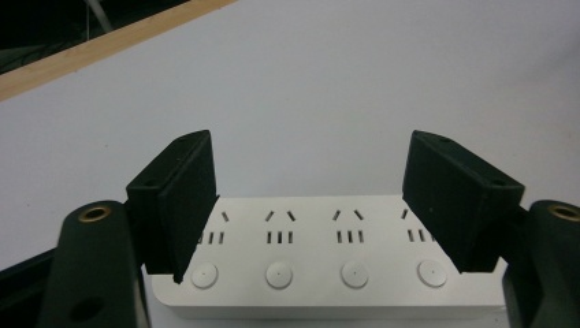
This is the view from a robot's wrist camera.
Width-wise, the round button @ (204, 276) comes in at 0.013 metres.
Measured from the camera, the round button @ (204, 276) is 0.166 metres away.
The distance separating the round button @ (204, 276) and the power strip @ (302, 257) is roughly 0.057 metres.
